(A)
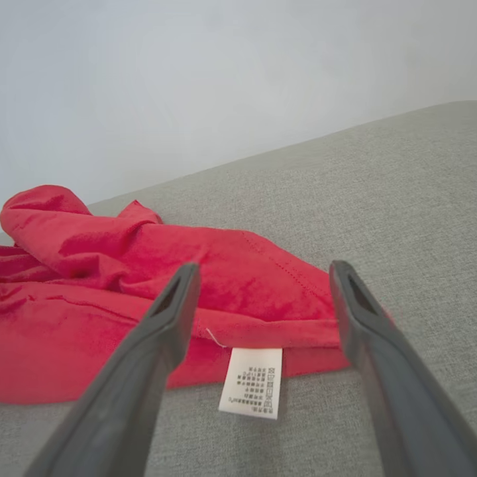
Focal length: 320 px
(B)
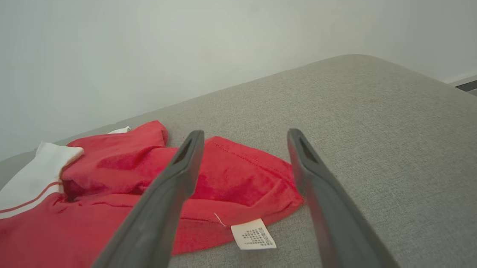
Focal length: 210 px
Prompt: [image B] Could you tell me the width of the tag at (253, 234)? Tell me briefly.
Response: The real-world width of the tag at (253, 234) is close to 2.8 centimeters.

